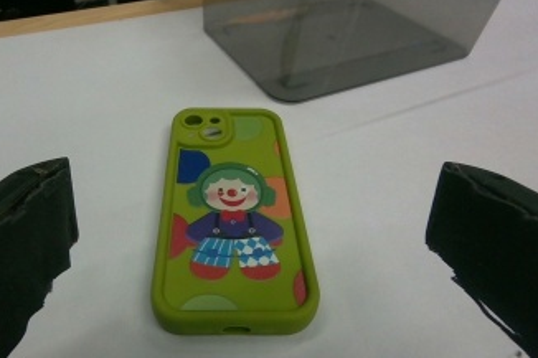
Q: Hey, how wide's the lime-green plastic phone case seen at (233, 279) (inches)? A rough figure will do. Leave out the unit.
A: 3
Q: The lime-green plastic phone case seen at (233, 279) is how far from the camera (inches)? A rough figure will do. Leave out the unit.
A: 7
